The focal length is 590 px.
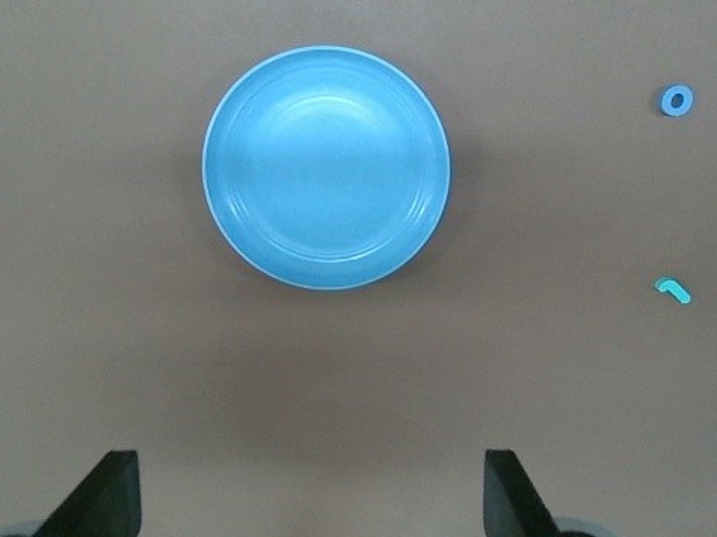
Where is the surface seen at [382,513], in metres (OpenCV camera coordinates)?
(0.024, 0.251, 0.609)

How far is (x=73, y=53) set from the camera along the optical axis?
1.485 ft

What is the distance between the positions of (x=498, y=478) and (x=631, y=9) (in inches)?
17.25

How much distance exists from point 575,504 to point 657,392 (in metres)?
0.145

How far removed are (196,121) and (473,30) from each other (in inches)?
9.18

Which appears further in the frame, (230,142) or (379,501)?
(379,501)

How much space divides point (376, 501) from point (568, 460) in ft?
0.643

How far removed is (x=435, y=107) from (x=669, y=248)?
24.3 centimetres

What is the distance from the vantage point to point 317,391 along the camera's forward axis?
559 millimetres

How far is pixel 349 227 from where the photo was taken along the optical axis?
499mm

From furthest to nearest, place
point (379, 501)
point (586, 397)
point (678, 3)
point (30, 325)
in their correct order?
point (379, 501)
point (586, 397)
point (30, 325)
point (678, 3)

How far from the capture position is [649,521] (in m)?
0.618

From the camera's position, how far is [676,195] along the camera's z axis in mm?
500

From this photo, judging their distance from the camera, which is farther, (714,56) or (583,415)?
(583,415)

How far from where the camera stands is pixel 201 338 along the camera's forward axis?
539 millimetres

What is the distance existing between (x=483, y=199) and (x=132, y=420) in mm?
391

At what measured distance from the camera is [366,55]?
1.428ft

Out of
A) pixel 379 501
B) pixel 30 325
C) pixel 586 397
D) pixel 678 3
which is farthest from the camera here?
pixel 379 501

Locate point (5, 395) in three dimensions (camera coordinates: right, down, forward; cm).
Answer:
(-33.8, 12.2, 55.7)

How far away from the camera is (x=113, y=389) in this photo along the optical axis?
1.824 ft

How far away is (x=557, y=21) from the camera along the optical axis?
450mm

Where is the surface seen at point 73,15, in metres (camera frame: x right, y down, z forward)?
(-0.224, -0.198, 0.443)

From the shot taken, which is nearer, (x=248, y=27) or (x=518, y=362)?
(x=248, y=27)
